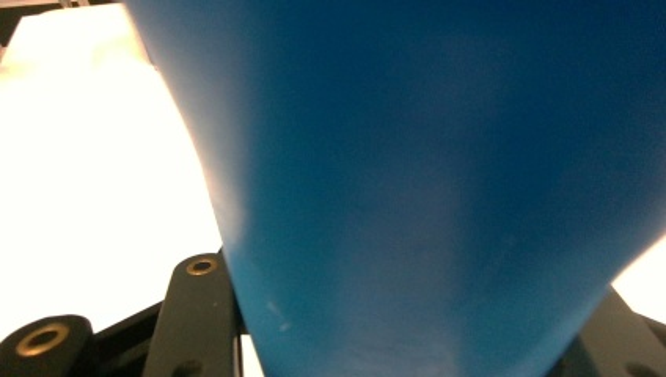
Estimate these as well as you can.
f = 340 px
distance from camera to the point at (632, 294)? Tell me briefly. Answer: From the viewpoint of this photo, the point at (632, 294) is 0.172 metres away.
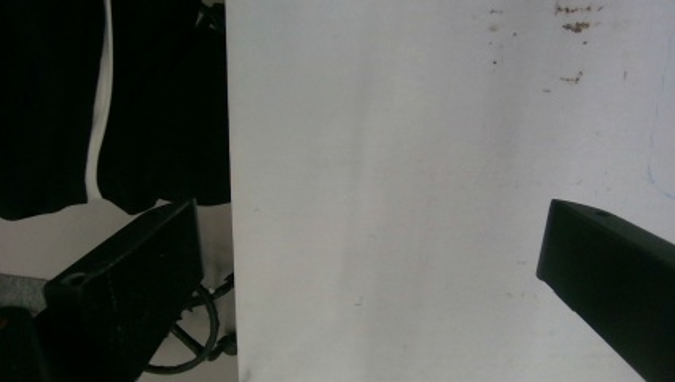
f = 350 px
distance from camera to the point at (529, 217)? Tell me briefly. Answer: From the viewpoint of this photo, the point at (529, 217) is 0.253 metres away.
